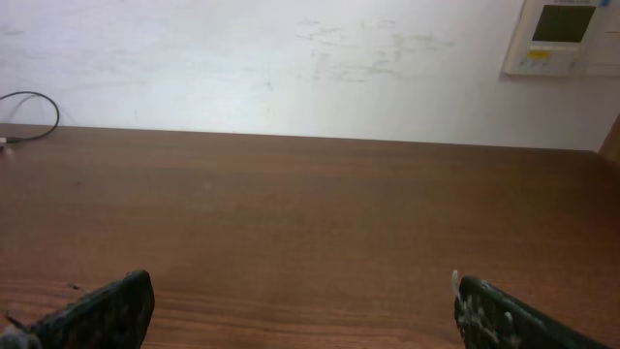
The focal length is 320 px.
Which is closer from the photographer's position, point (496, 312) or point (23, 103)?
point (496, 312)

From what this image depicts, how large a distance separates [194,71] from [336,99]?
0.266 m

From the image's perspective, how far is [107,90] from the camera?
59.6 cm

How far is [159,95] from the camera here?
59.7 centimetres

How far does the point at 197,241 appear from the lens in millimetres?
354

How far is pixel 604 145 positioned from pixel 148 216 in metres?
0.804

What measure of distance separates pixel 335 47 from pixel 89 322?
1.791 ft

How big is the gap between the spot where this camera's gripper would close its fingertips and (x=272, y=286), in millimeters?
224

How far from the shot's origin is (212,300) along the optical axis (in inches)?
11.35

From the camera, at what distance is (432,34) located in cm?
52.7

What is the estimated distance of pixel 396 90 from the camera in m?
0.575

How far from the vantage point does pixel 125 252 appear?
33.5 cm

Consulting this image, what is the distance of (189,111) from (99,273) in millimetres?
374

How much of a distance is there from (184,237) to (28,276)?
0.144m

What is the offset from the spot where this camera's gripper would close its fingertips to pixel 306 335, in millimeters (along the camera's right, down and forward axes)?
(0, 100, 167)

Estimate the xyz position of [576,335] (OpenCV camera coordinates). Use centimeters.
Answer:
(5.2, 3.1, 6.0)

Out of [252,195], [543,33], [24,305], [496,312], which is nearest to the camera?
[496,312]

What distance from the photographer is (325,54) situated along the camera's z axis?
0.549 metres

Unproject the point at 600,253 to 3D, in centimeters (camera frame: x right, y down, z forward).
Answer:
(33.8, 9.2, 36.0)

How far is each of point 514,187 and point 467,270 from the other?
0.228 meters

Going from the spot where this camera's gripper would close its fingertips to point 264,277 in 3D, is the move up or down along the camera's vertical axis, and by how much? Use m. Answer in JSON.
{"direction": "down", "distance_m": 0.068}

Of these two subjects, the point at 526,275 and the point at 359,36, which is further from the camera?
the point at 359,36

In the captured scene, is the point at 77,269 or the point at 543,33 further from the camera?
the point at 543,33

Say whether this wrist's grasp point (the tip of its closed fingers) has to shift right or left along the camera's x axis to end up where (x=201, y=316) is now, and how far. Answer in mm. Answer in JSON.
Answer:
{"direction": "left", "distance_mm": 92}

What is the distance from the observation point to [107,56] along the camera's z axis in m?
0.565

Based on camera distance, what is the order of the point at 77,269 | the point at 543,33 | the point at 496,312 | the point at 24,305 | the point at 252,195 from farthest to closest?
the point at 543,33 > the point at 252,195 > the point at 77,269 > the point at 24,305 > the point at 496,312

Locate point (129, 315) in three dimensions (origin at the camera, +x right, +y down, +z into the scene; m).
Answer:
(-0.047, 0.037, 0.082)
